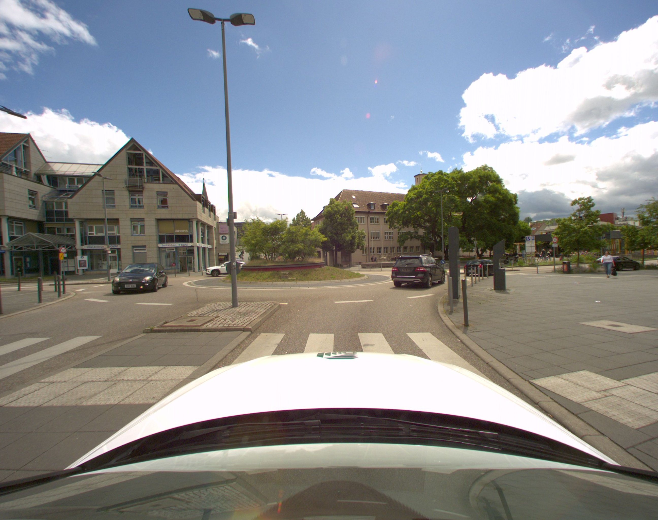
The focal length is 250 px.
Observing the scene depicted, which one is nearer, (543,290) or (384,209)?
(543,290)

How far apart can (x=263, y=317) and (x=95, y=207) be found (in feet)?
119

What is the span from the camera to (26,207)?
2768 centimetres

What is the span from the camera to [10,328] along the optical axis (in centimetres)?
594

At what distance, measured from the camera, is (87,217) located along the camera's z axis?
29180 mm

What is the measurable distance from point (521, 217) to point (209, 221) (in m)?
50.8

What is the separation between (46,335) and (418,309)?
29.6ft

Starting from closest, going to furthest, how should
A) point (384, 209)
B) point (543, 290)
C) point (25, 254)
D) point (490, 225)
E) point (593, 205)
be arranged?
point (543, 290), point (593, 205), point (25, 254), point (490, 225), point (384, 209)

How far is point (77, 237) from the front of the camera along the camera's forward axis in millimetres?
29225

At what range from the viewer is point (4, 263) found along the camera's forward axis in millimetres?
26241

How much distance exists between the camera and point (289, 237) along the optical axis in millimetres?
18719

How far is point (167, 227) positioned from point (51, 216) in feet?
43.3

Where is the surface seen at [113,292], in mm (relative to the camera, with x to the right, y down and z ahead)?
(-11730, 1762, 13122)

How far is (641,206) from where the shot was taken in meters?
16.7

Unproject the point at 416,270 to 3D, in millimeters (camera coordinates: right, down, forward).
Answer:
(4213, 615, 12442)

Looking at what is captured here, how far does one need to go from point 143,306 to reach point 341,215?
37995 millimetres

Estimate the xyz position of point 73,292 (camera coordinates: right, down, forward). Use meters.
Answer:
(-14.02, 1.81, 13.27)

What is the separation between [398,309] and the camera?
746cm

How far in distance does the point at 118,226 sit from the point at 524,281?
4145 cm

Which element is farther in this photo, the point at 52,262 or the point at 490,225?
the point at 490,225

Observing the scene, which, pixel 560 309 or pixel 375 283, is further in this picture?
pixel 375 283

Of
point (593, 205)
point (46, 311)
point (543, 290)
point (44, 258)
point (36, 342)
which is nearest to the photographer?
point (36, 342)

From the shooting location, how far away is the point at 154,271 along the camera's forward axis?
45.2 ft
